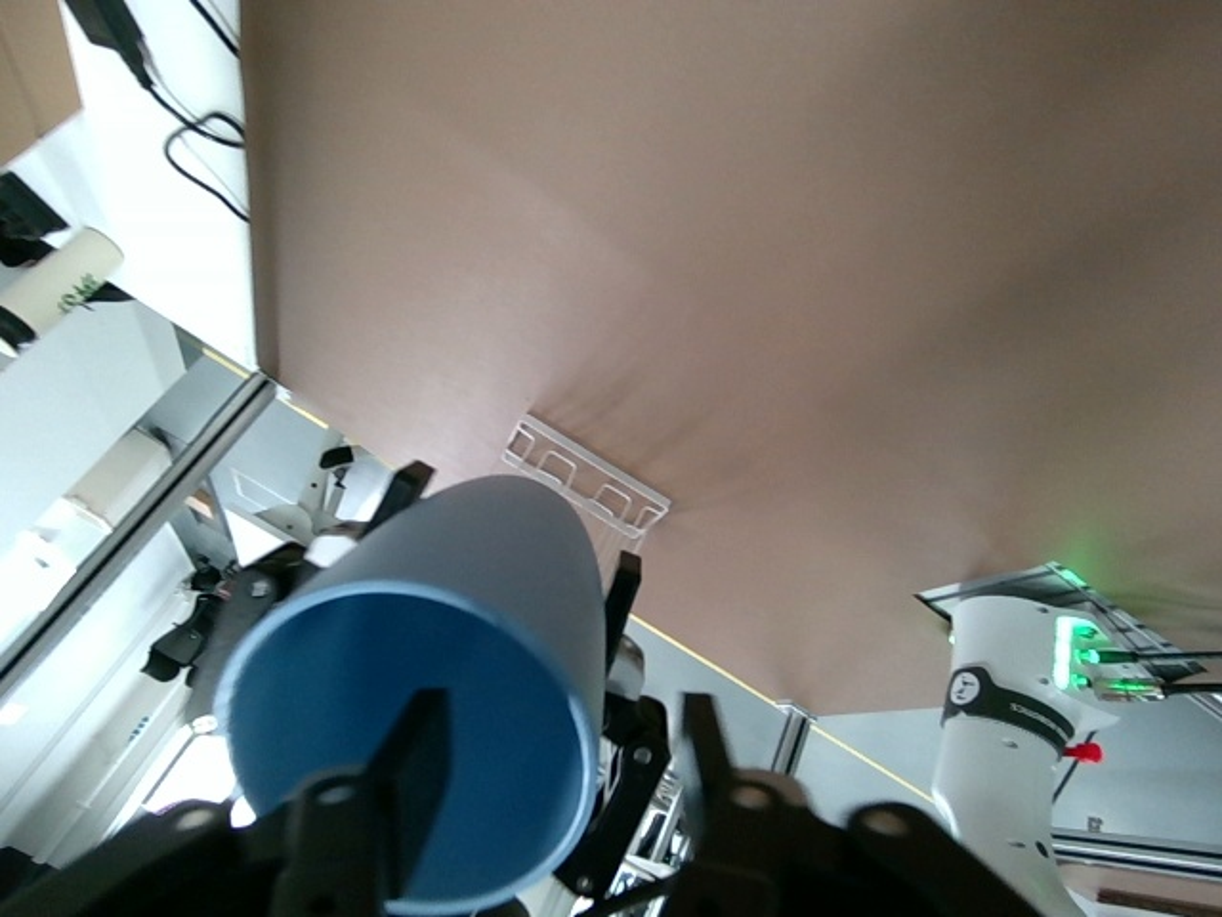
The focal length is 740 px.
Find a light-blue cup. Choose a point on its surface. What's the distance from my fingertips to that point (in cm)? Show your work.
Where the fingertips would meet: at (567, 730), depth ~ 16.4 cm
Light-blue cup: at (468, 597), depth ~ 15.2 cm
Forward = object depth - fingertip depth = 15.2 - 16.4 = -1.2 cm
Right of the fingertips ~ -1.9 cm
Down from the fingertips ~ -3.2 cm
Straight-line distance = sqrt(forward**2 + right**2 + down**2) = sqrt((-1.2)**2 + (-1.9)**2 + (-3.2)**2) = 3.9 cm
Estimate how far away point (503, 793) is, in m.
0.198
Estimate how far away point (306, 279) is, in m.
0.947
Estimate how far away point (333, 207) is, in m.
0.801
